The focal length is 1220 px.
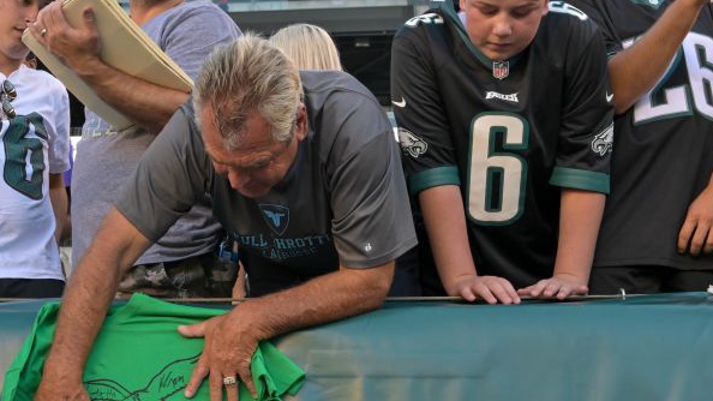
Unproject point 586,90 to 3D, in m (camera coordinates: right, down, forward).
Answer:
(0.56, -0.27, 3.10)

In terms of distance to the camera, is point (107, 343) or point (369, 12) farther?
point (369, 12)

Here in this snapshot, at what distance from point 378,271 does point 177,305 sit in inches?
19.0

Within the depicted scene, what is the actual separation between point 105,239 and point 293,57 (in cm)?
87

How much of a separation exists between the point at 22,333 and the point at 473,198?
1.17 meters

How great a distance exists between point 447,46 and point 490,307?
0.79 metres

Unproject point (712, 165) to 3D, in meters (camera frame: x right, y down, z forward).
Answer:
(0.92, -0.09, 3.27)

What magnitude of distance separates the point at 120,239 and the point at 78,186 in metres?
0.75

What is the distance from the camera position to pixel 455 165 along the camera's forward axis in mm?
3095

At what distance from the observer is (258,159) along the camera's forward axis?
2528 mm

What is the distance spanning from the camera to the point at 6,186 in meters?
3.46

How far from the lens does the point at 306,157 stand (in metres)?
2.71

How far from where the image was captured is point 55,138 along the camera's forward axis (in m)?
3.84

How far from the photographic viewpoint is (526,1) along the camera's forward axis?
2954mm

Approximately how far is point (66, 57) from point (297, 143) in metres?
0.73

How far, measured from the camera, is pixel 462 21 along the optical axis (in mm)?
3180

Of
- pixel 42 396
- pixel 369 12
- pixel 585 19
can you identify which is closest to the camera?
pixel 42 396

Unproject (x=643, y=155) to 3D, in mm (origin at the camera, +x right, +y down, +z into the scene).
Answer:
(739, -113, 3240)

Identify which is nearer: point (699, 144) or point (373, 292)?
point (373, 292)

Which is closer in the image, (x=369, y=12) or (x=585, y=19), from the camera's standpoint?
(x=585, y=19)

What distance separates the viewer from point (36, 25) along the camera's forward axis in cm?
310

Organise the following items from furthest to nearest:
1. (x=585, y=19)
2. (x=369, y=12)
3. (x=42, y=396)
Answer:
1. (x=369, y=12)
2. (x=585, y=19)
3. (x=42, y=396)

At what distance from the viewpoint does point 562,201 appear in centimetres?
308
